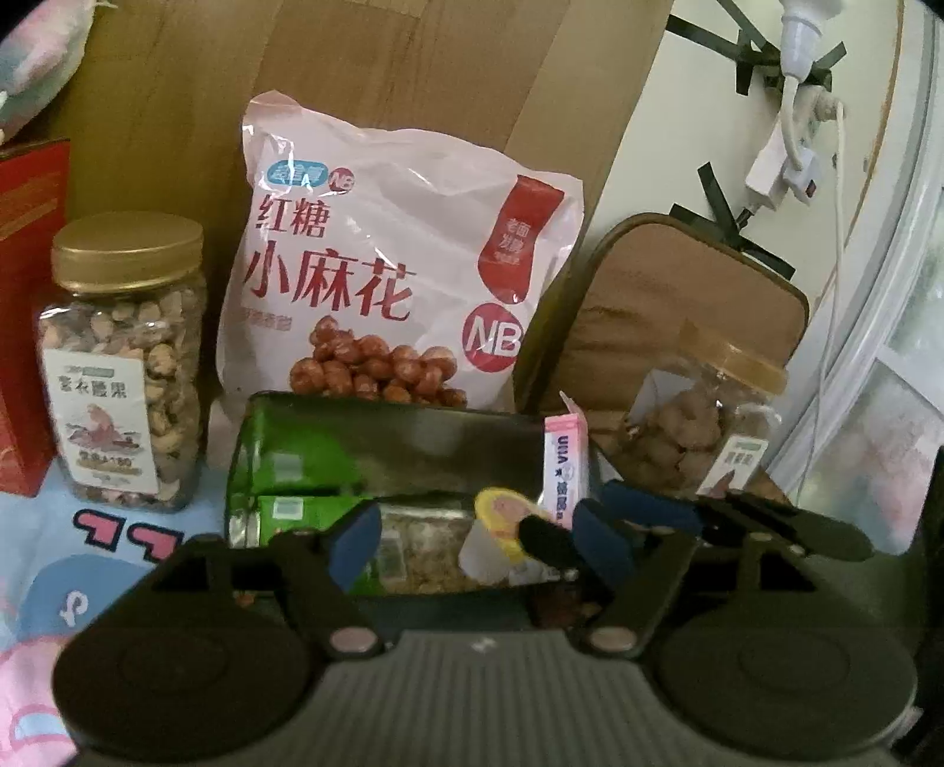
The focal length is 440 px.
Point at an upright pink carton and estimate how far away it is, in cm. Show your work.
Location: (568, 466)
Endpoints: (543, 458), (588, 462)
Apparent size = √((588 - 543)² + (462 - 458)²) = 45 px
True size ≈ 2.8 cm
Depth = focal length · true size / apparent size = 440 · 2.8 / 45 = 27.4 cm
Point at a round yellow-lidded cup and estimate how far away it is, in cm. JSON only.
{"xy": [502, 511], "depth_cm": 22.3}
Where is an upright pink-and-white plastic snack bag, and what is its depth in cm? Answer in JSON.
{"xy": [402, 266], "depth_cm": 22.9}
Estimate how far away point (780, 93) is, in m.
0.27
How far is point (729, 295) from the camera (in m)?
0.38
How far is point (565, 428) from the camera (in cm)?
27.4
